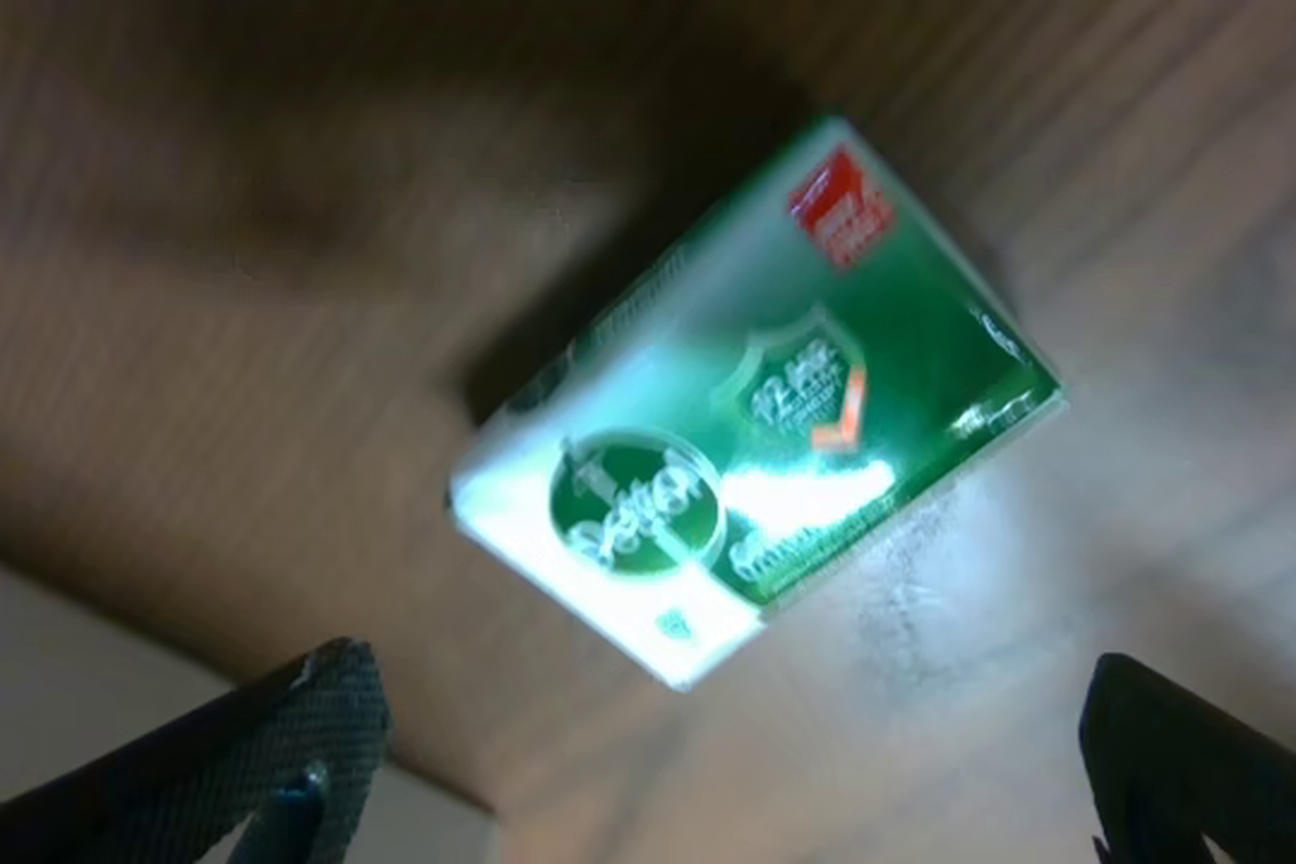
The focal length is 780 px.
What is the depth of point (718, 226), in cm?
11.0
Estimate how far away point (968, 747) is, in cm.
18.6
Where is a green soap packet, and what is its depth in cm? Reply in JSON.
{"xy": [807, 363], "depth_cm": 11.0}
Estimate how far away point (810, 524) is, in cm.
12.2
